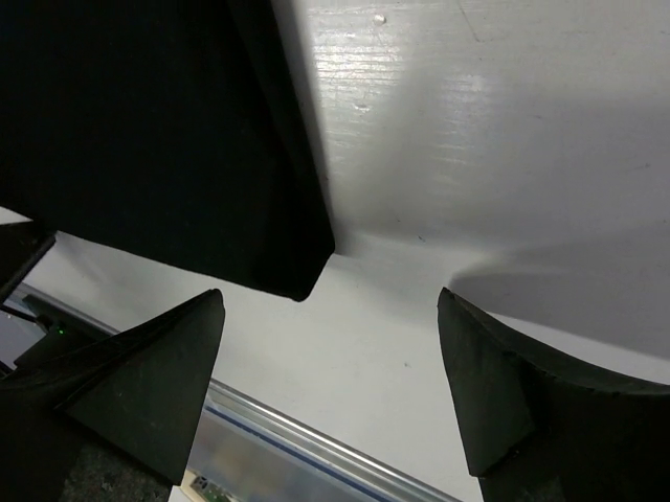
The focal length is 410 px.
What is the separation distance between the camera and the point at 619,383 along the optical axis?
0.068 m

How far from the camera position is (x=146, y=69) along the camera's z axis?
0.139 metres

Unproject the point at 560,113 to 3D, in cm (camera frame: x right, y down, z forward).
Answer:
(5.0, -3.1, 9.5)

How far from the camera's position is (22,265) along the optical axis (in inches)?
11.89

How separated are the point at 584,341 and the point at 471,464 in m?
0.058

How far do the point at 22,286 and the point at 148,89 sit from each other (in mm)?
504

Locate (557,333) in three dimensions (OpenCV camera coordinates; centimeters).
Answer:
(7.2, 2.8, 13.7)

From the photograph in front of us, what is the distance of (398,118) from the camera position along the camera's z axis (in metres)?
0.115

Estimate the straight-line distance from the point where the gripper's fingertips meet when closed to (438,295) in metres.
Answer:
0.041

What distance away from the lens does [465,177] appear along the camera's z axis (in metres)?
0.117

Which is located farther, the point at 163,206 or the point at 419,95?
the point at 163,206

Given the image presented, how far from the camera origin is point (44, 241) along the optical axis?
0.308 meters

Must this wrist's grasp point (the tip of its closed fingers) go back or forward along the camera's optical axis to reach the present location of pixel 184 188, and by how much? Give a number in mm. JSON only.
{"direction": "forward", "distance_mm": 21}

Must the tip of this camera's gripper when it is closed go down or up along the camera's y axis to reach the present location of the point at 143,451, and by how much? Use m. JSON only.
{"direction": "down", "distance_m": 0.027}

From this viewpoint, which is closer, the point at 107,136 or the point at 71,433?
the point at 71,433

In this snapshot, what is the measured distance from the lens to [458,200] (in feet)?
0.404

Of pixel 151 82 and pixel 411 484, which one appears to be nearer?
pixel 151 82

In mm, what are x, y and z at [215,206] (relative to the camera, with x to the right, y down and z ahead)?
(-52, -17, 166)

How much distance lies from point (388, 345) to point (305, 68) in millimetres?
126

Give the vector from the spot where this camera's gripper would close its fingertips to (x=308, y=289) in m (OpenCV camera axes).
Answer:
(-0.009, -0.003, 0.014)

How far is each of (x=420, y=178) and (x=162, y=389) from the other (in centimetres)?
9.1

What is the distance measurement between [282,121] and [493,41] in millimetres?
65

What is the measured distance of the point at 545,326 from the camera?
13.8cm

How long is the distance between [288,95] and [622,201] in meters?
0.095

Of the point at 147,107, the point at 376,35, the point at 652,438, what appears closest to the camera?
the point at 652,438

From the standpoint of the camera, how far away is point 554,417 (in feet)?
0.216

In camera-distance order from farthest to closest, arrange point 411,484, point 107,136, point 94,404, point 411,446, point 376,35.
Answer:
1. point 411,484
2. point 411,446
3. point 107,136
4. point 376,35
5. point 94,404
